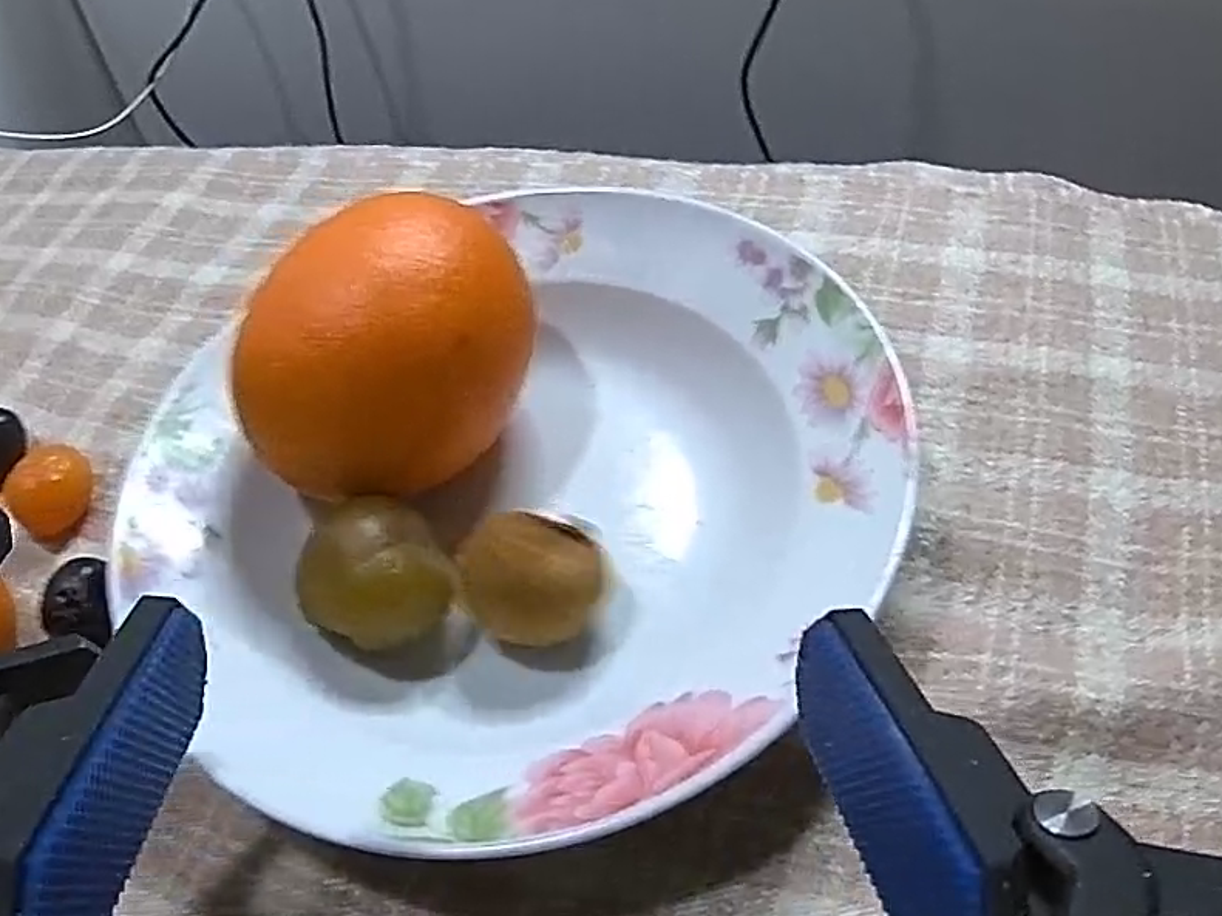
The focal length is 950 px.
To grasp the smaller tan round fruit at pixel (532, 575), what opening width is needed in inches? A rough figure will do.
1 in.
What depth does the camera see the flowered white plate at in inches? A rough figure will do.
9 in.
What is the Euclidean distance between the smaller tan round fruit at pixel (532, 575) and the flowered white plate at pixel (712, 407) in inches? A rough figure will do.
3 in.
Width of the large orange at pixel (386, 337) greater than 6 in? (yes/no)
No.
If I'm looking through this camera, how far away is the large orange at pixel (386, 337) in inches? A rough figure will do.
8 in.
